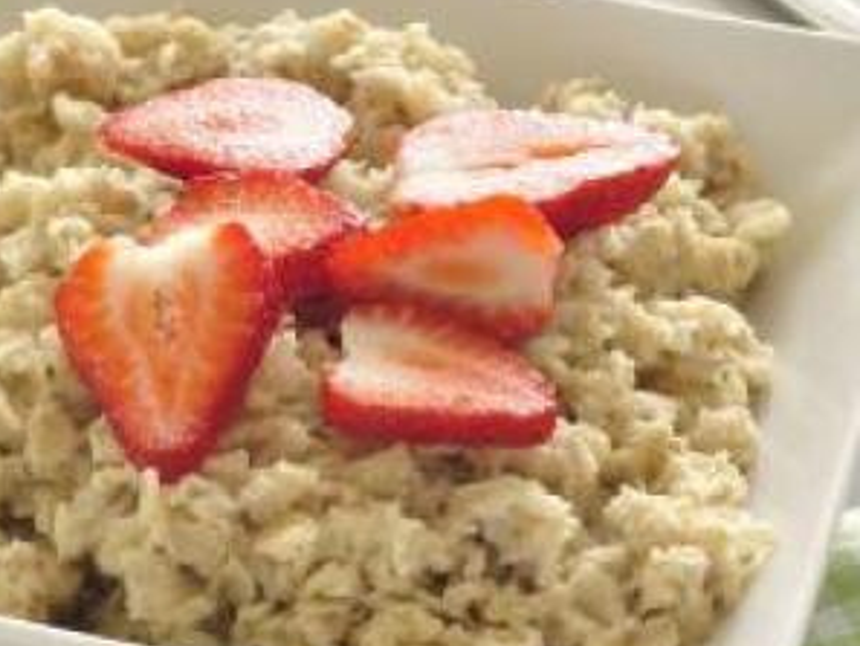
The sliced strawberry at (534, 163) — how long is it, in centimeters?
3.9
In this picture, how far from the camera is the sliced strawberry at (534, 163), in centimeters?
70.1
